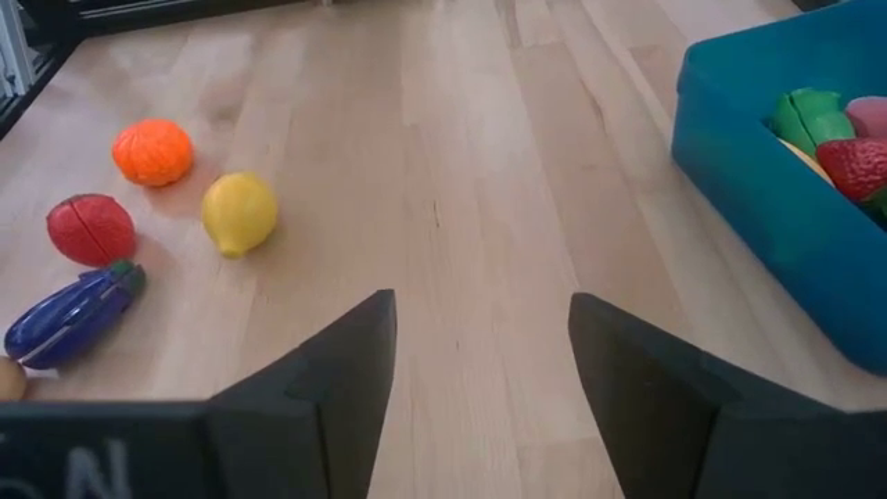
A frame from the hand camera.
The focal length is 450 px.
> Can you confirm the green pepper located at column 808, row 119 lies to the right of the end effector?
Yep.
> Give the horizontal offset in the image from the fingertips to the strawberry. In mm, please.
190 mm to the right.
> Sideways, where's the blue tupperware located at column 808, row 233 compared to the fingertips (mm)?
159 mm to the right.
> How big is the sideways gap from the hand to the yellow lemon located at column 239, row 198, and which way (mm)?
133 mm to the left.
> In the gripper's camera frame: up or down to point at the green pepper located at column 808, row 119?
Up.
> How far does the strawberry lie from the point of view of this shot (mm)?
219 mm.
